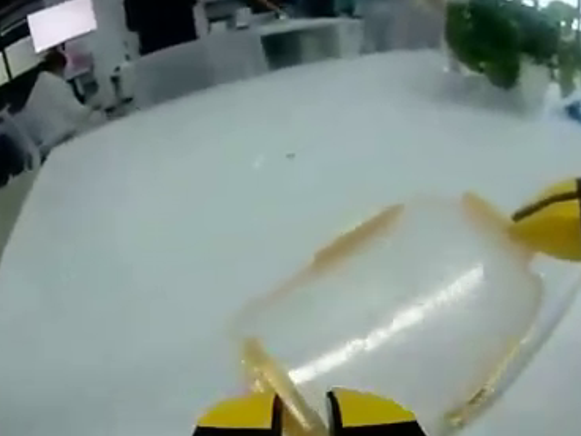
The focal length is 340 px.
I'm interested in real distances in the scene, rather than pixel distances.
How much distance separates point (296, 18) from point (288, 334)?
3.84 meters

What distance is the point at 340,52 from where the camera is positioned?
2727 millimetres

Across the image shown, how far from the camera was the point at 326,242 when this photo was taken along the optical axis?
0.33m

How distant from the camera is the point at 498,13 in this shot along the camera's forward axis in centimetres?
49.2

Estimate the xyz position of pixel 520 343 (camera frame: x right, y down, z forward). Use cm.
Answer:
(18.1, 9.7, 20.6)

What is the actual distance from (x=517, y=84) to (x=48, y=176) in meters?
1.08

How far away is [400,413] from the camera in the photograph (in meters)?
0.08

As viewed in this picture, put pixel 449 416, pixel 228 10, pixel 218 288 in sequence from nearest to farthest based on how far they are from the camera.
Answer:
pixel 449 416, pixel 218 288, pixel 228 10

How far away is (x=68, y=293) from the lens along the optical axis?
32.5cm

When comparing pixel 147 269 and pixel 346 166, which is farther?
pixel 346 166

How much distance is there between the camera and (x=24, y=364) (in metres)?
0.25

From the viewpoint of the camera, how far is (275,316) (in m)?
0.27

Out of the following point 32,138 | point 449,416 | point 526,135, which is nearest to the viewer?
point 449,416

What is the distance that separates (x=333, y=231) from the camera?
1.139ft

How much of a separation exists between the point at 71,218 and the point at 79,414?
350 millimetres

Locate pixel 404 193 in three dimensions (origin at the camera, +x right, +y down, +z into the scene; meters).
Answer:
(0.136, -0.030, 0.385)

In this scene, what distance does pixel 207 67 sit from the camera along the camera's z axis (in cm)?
92.5

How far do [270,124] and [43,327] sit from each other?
50.4cm

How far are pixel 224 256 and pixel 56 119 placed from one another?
1.95 meters

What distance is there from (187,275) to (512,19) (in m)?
0.73

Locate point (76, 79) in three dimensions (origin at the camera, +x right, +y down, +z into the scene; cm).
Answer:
(-165.5, -108.9, 206.3)

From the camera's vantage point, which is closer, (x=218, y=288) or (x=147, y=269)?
(x=218, y=288)

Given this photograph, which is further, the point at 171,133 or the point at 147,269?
the point at 171,133
